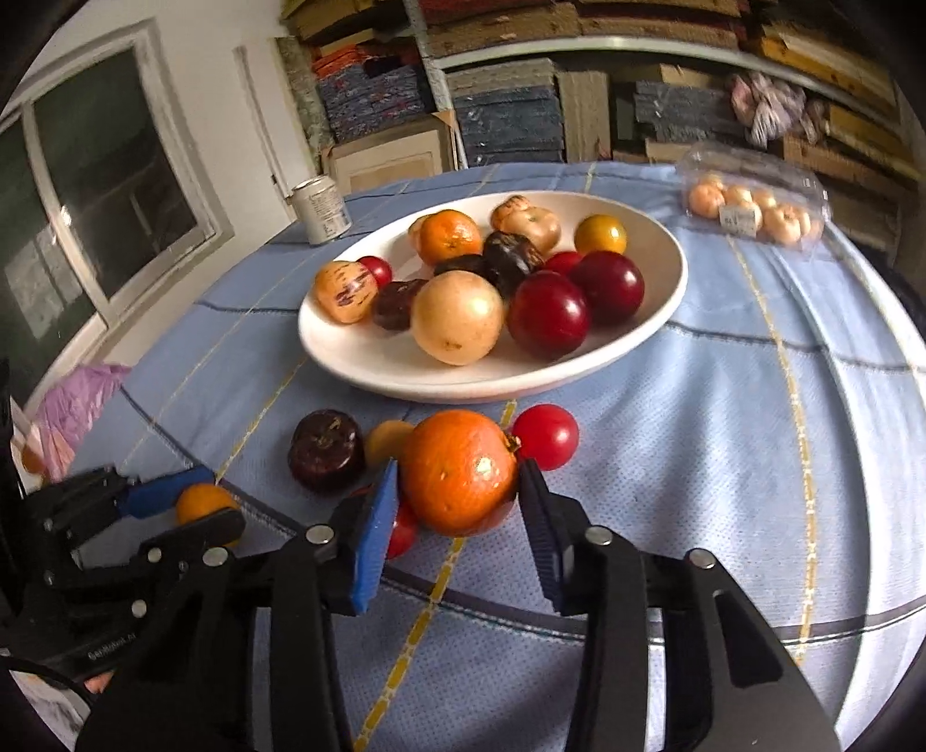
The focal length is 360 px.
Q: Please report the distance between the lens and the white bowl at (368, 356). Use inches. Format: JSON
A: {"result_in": 8.0}
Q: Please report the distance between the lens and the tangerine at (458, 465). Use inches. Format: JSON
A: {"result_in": 4.3}
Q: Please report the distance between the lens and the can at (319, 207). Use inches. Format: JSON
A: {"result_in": 15.6}
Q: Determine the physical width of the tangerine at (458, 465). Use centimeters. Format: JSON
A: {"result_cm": 3.9}
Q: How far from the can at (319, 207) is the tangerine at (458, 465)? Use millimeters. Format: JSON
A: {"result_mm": 421}
